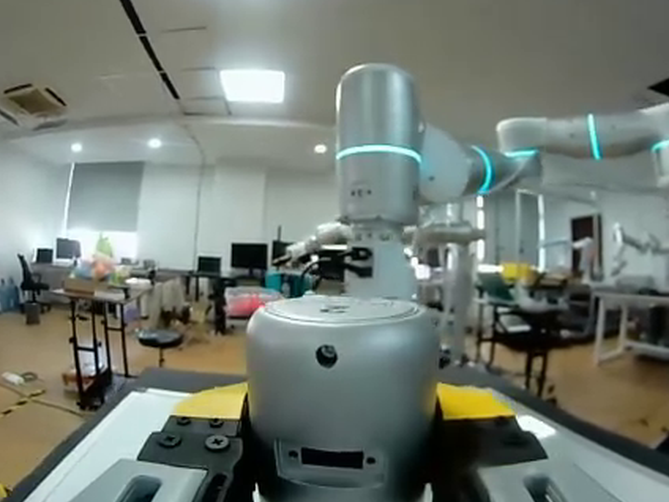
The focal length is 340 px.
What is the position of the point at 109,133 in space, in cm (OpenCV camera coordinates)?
(-295.4, -150.6, 345.1)

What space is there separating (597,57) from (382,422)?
123.94 inches

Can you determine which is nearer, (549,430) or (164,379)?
(549,430)

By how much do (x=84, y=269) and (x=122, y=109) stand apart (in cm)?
250.3

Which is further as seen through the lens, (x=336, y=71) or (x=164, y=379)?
(x=336, y=71)

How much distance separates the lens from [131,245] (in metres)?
4.153

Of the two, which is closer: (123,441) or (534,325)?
(123,441)

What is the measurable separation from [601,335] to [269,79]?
4170mm

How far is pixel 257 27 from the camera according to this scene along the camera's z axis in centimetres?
204.0

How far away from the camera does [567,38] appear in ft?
5.502

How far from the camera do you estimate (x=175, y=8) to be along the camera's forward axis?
5.482 feet

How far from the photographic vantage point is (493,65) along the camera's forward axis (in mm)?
2299

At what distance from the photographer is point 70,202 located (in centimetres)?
395.1

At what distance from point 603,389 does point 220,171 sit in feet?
16.889

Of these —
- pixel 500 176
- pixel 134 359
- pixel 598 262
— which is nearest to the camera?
pixel 500 176

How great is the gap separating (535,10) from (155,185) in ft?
15.984

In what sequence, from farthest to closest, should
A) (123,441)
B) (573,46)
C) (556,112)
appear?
(556,112), (573,46), (123,441)

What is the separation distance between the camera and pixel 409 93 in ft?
1.151

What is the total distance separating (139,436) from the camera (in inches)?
11.97

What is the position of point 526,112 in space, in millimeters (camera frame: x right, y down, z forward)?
(2078, -1504, 2988)

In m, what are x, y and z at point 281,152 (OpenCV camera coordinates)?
(-0.752, -1.385, 4.537)

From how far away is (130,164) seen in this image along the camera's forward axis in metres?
4.224

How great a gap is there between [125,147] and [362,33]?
3722 millimetres
